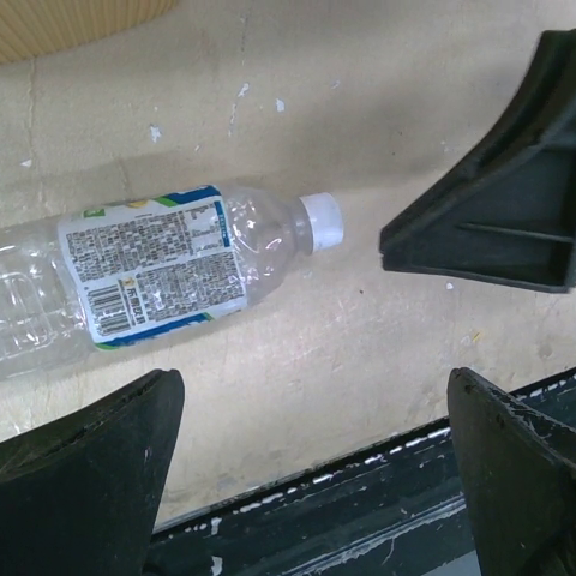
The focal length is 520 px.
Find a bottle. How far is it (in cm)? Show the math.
Location: (45, 291)
Endpoints: (101, 207), (133, 342)
Span in the image = √((133 - 101)² + (342 - 207)²) = 139 px
Real span ≈ 6.1 cm
Distance = focal length × real span / span in the image = 520 × 6.1 / 139 = 22.8 cm
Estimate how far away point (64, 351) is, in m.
0.24
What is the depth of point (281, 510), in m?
0.34
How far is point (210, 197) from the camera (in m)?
0.24
